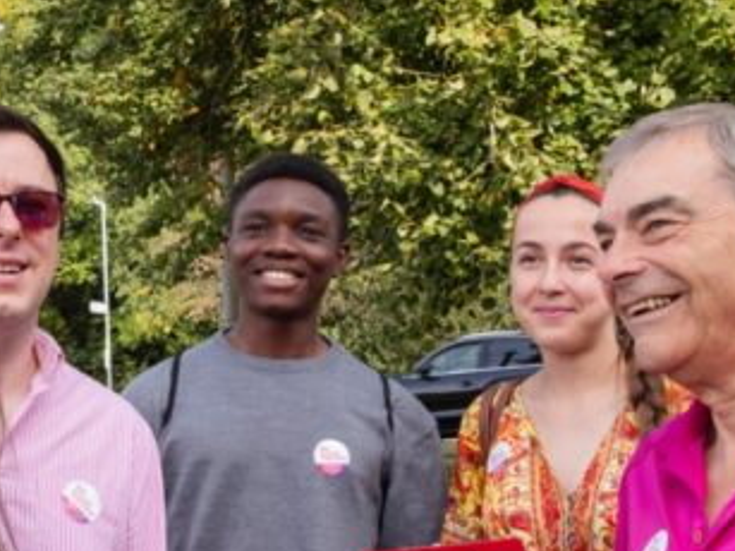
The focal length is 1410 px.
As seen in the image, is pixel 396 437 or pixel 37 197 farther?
pixel 396 437

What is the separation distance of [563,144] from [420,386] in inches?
385

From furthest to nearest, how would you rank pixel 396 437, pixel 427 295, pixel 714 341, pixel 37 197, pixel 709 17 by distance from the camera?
pixel 427 295 → pixel 709 17 → pixel 396 437 → pixel 37 197 → pixel 714 341

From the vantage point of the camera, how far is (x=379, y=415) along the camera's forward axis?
3.61 meters

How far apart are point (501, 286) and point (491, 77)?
1.69 metres

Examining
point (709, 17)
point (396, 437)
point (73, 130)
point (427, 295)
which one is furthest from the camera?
point (73, 130)

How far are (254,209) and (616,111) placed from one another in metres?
4.73

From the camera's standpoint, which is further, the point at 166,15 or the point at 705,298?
the point at 166,15

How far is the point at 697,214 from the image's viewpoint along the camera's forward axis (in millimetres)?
2224

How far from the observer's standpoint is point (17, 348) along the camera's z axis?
2842mm

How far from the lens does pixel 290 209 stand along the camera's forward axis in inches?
151

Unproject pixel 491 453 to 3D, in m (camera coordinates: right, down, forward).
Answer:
(0.30, 0.42, 3.35)

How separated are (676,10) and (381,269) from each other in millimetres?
2749

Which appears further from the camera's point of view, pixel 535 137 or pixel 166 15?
pixel 166 15

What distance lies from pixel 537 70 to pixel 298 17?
2.04m

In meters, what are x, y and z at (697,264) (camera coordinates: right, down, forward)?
(0.52, -0.02, 2.22)

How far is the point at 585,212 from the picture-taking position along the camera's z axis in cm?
348

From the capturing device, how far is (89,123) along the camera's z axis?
13690mm

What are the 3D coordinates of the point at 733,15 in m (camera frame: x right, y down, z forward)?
(2.00, -1.42, 7.75)

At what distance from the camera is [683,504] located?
2.31 metres

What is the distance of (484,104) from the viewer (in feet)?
26.7

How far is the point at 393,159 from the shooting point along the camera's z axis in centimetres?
825

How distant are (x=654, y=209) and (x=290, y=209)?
1710mm
